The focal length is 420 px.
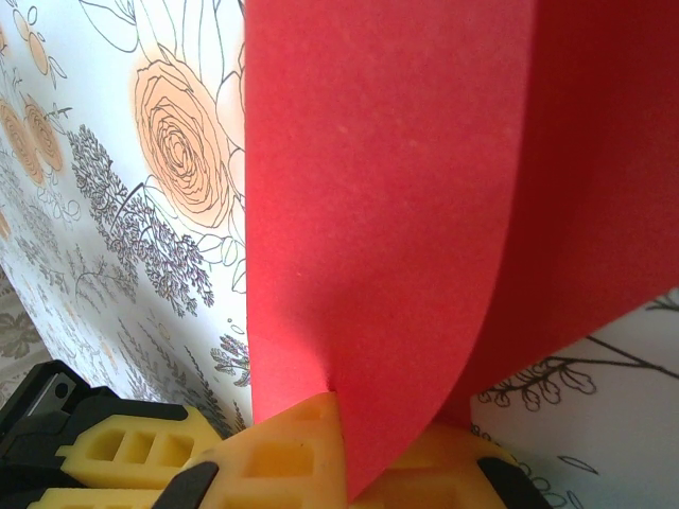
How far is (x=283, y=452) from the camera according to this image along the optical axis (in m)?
0.07

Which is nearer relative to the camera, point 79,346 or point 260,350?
point 260,350

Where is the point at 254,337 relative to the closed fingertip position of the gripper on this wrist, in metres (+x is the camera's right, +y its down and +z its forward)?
(-0.023, -0.015, 0.008)

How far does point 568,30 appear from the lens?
1.45 inches

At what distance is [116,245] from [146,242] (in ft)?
0.11

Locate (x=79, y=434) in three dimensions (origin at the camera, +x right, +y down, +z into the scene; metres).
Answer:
(-0.088, 0.060, 0.137)

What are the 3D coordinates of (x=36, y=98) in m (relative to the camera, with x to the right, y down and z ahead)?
(-0.111, -0.057, 0.148)

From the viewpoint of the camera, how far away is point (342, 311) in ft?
0.24

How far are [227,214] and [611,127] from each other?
0.08 m

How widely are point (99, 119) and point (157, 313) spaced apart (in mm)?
73

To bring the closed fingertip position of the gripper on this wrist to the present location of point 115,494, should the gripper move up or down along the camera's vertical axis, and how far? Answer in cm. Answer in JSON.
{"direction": "down", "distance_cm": 3.6}

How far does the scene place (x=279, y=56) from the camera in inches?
2.40

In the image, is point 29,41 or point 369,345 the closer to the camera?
point 369,345

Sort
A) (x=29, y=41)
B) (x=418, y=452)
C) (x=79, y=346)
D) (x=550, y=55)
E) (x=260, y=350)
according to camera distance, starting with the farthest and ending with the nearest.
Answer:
(x=79, y=346), (x=29, y=41), (x=260, y=350), (x=418, y=452), (x=550, y=55)

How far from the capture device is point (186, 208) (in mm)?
106

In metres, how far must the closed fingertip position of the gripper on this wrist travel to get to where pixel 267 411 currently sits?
0.03

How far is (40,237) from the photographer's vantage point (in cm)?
24.6

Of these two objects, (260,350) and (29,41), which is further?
(29,41)

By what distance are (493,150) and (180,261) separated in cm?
10.2

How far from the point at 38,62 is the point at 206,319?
99 mm

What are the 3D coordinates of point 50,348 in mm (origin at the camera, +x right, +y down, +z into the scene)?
(-353, 114, 495)

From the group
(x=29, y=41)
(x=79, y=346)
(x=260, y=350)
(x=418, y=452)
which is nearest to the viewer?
(x=418, y=452)

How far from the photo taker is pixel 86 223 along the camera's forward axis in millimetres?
172

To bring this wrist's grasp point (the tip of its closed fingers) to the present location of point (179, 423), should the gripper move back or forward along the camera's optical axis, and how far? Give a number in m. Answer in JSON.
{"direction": "forward", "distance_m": 0.049}

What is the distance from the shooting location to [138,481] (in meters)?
0.13

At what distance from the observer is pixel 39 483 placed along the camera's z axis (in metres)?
0.13
